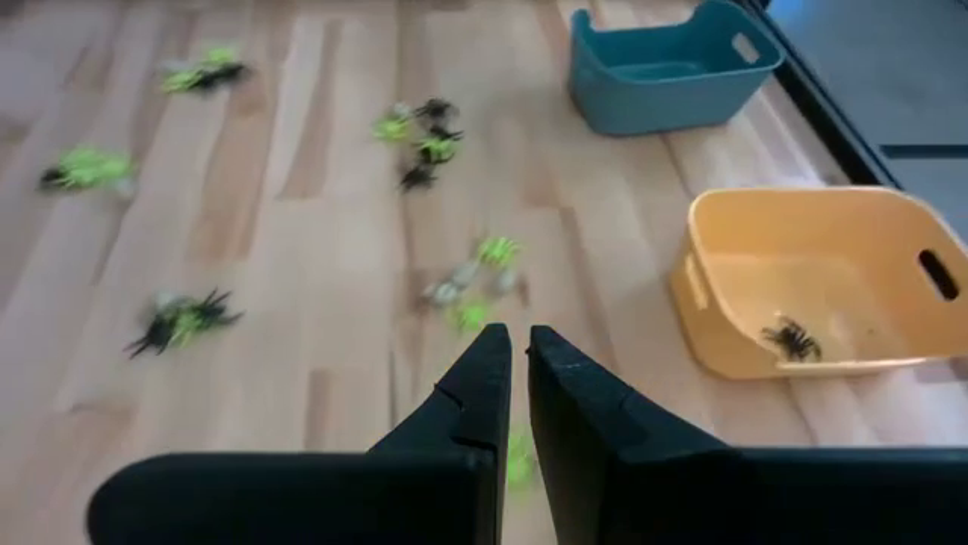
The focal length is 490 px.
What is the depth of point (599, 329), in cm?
29.7
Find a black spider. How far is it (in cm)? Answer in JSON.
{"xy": [791, 338], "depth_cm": 29.4}
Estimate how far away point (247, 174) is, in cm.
35.2
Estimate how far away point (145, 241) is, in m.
0.31
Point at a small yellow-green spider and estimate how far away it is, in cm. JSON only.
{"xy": [499, 249], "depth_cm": 32.4}
